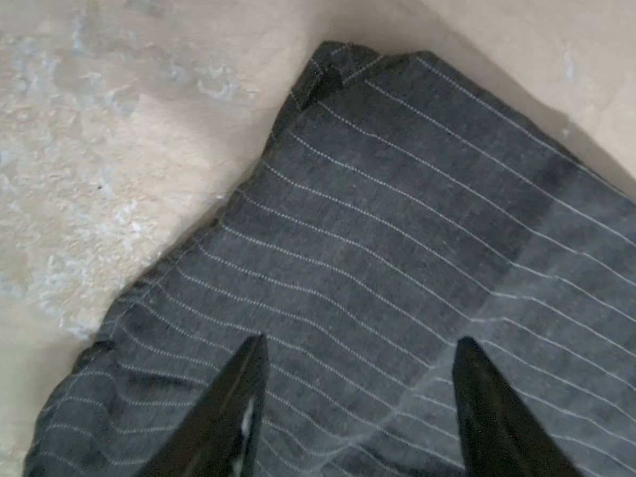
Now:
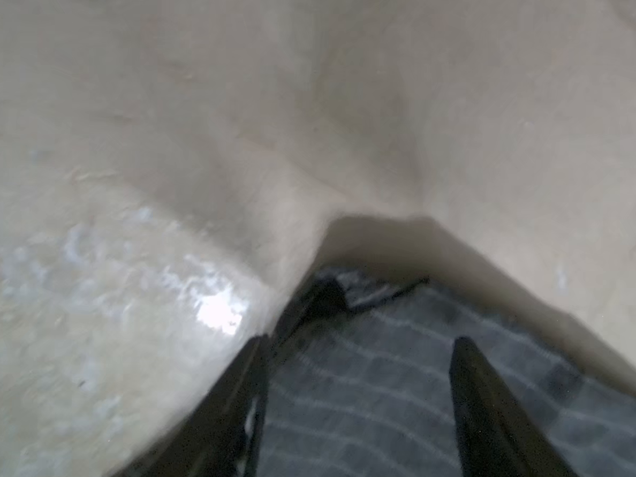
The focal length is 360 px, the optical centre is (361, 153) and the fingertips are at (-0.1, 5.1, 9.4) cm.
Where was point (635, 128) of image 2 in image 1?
out of view
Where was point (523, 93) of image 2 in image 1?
out of view
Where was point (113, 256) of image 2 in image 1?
[119, 46]
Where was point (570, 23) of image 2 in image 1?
out of view
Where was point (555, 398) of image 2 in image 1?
[549, 188]
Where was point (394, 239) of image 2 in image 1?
[397, 25]
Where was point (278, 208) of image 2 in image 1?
out of view
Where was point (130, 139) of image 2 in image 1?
out of view
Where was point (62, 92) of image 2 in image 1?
out of view
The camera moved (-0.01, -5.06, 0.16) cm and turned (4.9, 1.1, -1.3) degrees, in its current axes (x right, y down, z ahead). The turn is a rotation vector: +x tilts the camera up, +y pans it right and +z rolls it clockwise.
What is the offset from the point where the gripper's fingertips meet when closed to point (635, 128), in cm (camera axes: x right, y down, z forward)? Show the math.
Match in image 1: out of view, so can't triangulate
Depth by eye: about 10.4 cm
Right of the camera = (x - centre x) * depth / focal length = (635 - 361) * 10.4 / 360 = 7.9 cm
Down from the camera = (y - centre y) * depth / focal length = (128 - 153) * 10.4 / 360 = -0.7 cm
From the fingertips = (right, down, depth) - fingertips = (7.9, -0.7, 10.4) - (-0.1, 5.1, 9.4) = (8.0, -5.8, 1.0) cm
Between the fingers? no
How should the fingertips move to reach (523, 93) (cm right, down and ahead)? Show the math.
Match in image 1: out of view, so can't triangulate
Depth by eye: about 10.0 cm
Right of the camera = (x - centre x) * depth / focal length = (523 - 361) * 10.0 / 360 = 4.5 cm
Down from the camera = (y - centre y) * depth / focal length = (93 - 153) * 10.0 / 360 = -1.7 cm
From the fingertips = (right, down, depth) - fingertips = (4.5, -1.7, 10.0) - (-0.1, 5.1, 9.4) = (4.6, -6.8, 0.6) cm
Between the fingers? no
